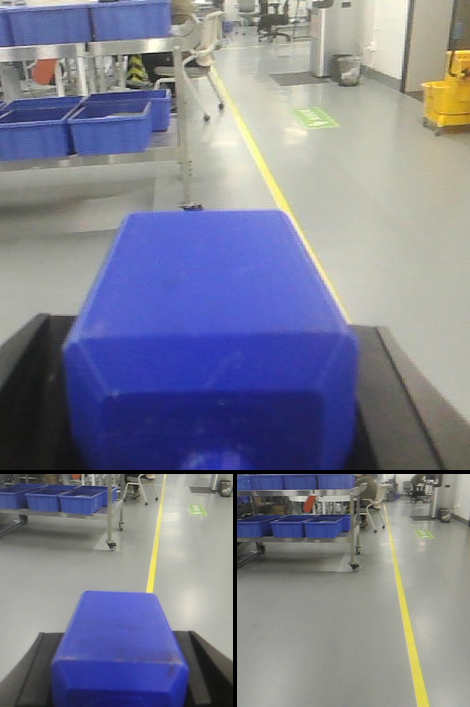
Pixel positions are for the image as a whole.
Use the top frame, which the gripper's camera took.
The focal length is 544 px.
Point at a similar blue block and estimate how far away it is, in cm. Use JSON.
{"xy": [208, 277], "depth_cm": 9.5}
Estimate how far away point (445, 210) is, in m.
2.692
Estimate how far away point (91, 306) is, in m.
0.089
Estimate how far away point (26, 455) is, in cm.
8.3
